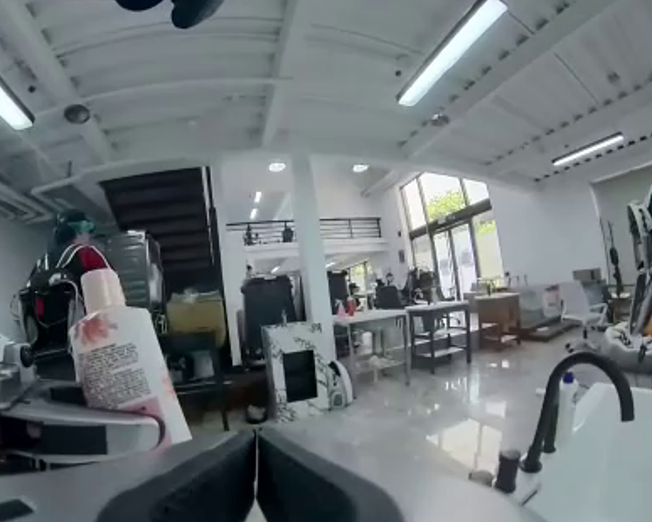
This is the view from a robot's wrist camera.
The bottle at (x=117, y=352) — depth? 12.6 cm.
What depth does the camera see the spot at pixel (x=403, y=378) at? 288.8 cm.
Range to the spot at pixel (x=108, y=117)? 176.2 cm.
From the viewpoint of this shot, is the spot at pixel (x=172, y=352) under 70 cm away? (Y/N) N.
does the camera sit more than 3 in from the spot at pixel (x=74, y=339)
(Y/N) Y.
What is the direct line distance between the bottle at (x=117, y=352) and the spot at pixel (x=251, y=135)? 312.2 cm.
